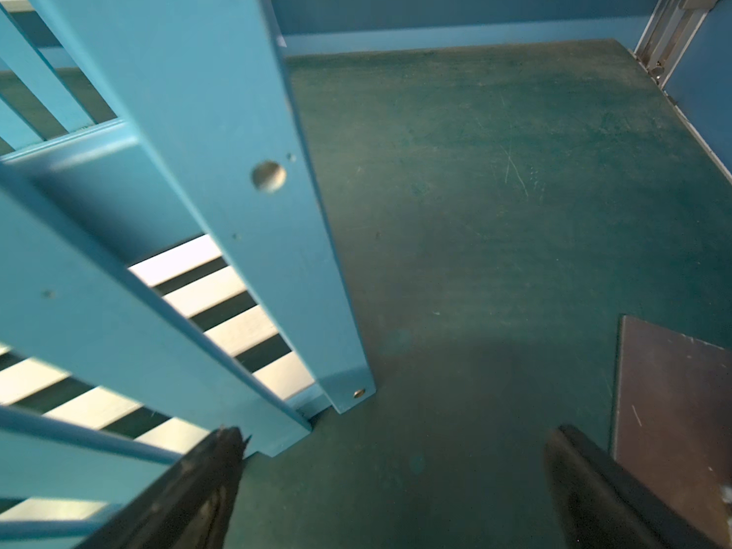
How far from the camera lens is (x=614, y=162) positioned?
24.8 cm

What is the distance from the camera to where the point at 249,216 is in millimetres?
71

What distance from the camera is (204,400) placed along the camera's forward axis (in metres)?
0.108

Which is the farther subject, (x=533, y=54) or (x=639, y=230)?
(x=533, y=54)

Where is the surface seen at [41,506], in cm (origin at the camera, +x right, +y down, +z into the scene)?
(-14.6, 9.8, 16.1)

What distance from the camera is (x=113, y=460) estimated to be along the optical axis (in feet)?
0.355

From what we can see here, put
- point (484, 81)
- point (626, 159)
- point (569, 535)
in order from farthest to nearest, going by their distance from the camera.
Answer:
1. point (484, 81)
2. point (626, 159)
3. point (569, 535)

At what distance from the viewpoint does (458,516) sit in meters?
0.142

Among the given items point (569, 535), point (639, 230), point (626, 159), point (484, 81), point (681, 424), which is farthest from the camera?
point (484, 81)

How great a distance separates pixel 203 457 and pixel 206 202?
62 millimetres

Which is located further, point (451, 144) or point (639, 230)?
point (451, 144)

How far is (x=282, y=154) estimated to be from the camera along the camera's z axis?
2.53 inches

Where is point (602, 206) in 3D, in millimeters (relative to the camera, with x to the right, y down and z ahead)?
(169, -45, 225)

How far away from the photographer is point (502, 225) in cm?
22.4

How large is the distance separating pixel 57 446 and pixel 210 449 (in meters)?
0.039

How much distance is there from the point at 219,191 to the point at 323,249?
29mm

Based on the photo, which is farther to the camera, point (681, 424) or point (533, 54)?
point (533, 54)

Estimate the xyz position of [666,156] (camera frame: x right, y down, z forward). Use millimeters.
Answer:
(240, -87, 247)

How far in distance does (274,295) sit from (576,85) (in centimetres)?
36.1

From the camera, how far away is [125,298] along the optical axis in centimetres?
7.2

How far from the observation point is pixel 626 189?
0.760ft

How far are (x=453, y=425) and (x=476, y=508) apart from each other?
32 millimetres

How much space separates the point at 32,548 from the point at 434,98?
35.6cm
